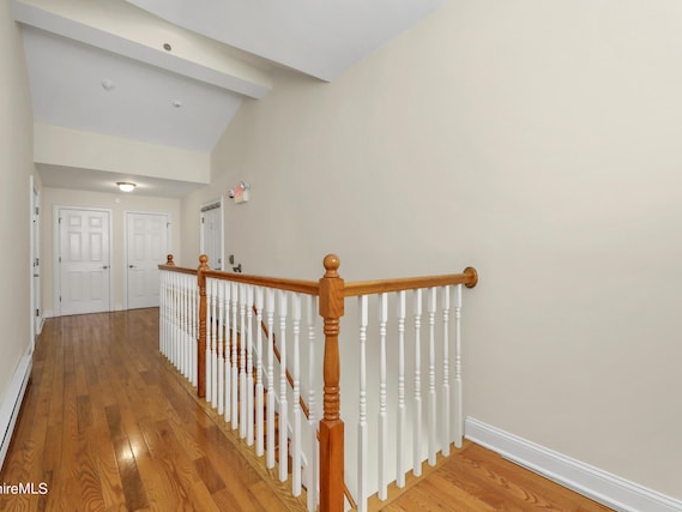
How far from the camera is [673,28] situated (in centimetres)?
132

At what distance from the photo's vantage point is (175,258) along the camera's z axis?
6.83 metres

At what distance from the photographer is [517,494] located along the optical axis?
5.02ft

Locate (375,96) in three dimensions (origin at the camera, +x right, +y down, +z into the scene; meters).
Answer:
(0.27, -1.23, 2.59)

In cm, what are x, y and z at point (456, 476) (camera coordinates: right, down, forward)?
(57, 109, 166)

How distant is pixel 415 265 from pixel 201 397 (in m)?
1.84

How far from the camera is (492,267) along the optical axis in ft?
6.15

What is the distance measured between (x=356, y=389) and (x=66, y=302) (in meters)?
5.62

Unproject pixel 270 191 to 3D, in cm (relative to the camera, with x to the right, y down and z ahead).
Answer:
(-84, -77, 399)

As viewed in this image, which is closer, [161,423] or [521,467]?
[521,467]

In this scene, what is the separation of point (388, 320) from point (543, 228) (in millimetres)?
1165

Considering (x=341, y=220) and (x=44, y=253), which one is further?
(x=44, y=253)

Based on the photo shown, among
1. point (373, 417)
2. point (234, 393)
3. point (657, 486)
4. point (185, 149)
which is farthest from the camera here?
point (185, 149)

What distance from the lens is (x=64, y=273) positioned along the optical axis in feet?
18.6

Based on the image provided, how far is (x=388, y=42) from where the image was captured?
8.07ft

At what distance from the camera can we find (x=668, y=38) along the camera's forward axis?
1.33 metres

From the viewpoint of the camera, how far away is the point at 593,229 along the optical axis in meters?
1.52

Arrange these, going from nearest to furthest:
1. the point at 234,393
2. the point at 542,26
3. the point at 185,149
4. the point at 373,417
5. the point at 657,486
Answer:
the point at 657,486 < the point at 542,26 < the point at 234,393 < the point at 373,417 < the point at 185,149

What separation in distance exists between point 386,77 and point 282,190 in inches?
67.7

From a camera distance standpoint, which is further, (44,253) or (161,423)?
(44,253)

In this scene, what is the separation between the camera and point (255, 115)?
4.29m

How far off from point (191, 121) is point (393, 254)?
395cm

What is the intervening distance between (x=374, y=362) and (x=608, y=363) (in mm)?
1548
